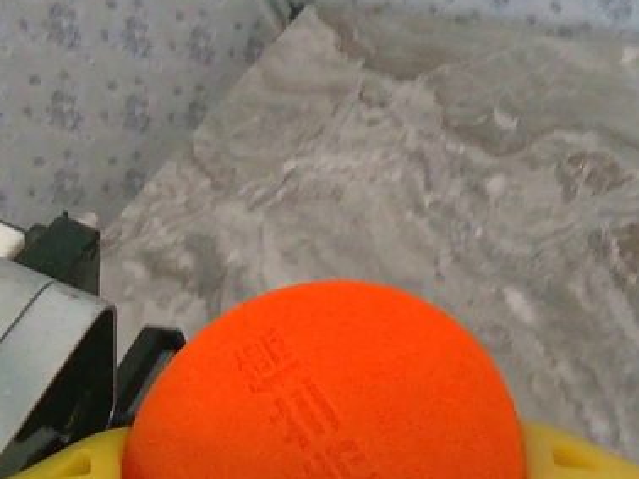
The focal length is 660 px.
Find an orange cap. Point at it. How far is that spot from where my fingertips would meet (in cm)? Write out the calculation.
Where the fingertips would meet: pixel (320, 472), depth ≈ 9.3 cm
Orange cap: pixel (323, 462), depth ≈ 7.4 cm
Ahead = object depth − fingertip depth = 7.4 − 9.3 = -1.9 cm
Right of the fingertips ≈ 0.0 cm
Down from the fingertips ≈ -0.9 cm
Distance = √(ahead² + right² + down²) = √((-1.9)² + 0.0² + (-0.9)²) = 2.1 cm
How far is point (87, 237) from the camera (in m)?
0.115
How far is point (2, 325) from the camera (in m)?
0.089
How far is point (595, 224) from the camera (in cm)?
46.5
